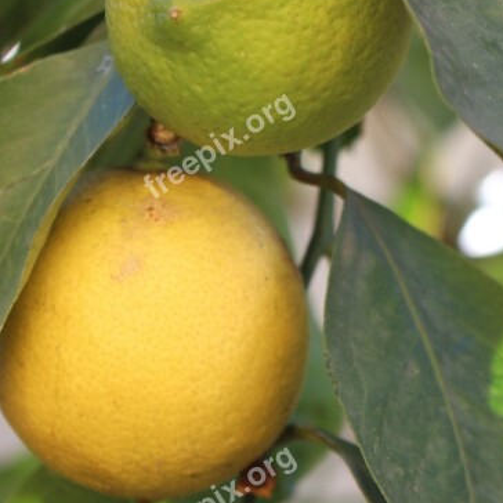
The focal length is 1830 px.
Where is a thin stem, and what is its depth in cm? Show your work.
Position in the image: (322, 214)
Edges: (307, 285), (336, 138)
Size in the image = √((336 - 307)² + (285 - 138)²) = 150 px
True size ≈ 3.7 cm
Distance = focal length × true size / size in the image = 1830 × 3.7 / 150 = 45.1 cm
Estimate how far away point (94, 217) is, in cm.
40.7
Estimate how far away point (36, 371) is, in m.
0.401
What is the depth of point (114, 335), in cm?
39.2
